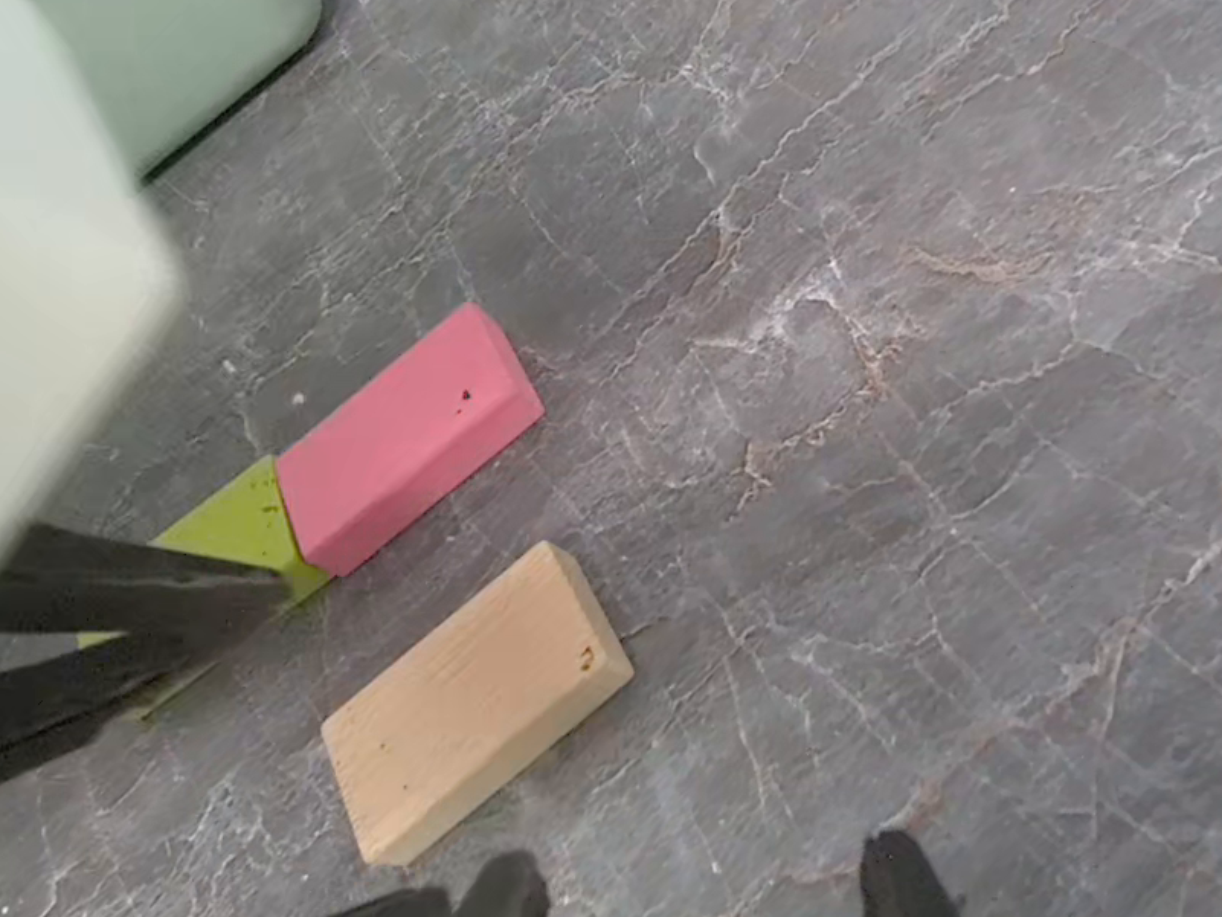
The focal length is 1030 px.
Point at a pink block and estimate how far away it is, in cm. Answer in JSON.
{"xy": [450, 403], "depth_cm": 23.0}
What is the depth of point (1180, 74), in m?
0.213
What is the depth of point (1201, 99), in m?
0.209
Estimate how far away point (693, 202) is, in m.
0.247
